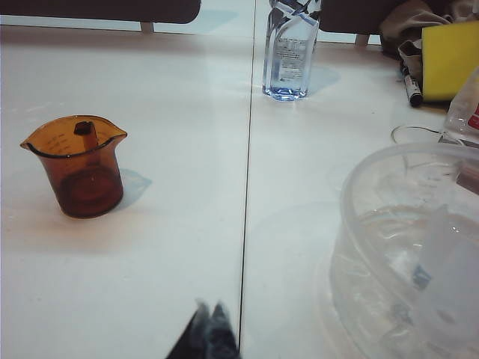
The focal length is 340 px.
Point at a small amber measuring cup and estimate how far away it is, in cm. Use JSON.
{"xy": [73, 146], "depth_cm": 27.0}
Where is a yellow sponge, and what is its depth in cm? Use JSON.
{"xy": [450, 45], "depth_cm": 42.5}
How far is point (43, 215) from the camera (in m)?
0.27
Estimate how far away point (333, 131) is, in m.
0.39
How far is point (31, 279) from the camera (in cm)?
22.6
